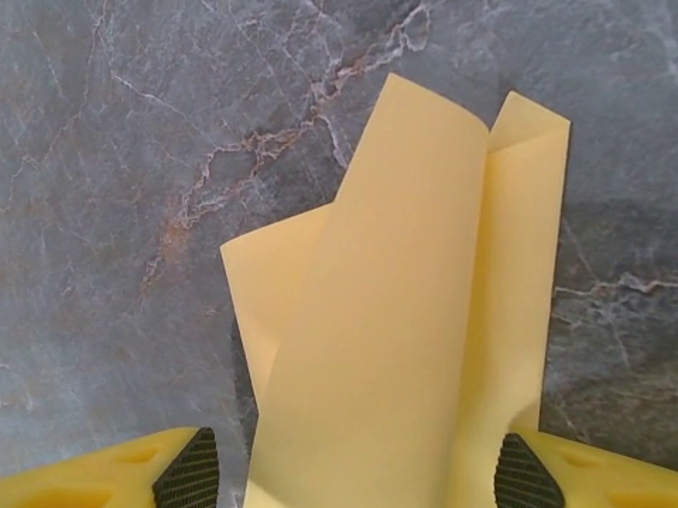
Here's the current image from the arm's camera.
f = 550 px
### As seen in the photo, which lies farther from the camera: pixel (218,337) or pixel (455,345)?
Pixel (218,337)

### As seen in the photo, which lies farther from the camera: pixel (153,261) or pixel (425,120)?
Pixel (153,261)

### As seen in the photo, which lies farther from the camera: pixel (223,377) or pixel (442,82)?
Pixel (223,377)

